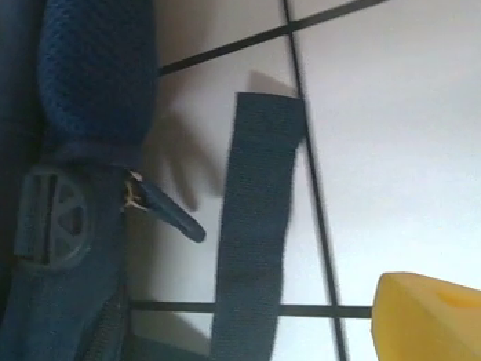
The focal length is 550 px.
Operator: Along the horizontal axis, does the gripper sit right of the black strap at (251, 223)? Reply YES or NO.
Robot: NO
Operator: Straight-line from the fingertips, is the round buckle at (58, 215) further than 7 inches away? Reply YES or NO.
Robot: NO
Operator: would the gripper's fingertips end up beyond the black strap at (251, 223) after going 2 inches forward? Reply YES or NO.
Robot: NO
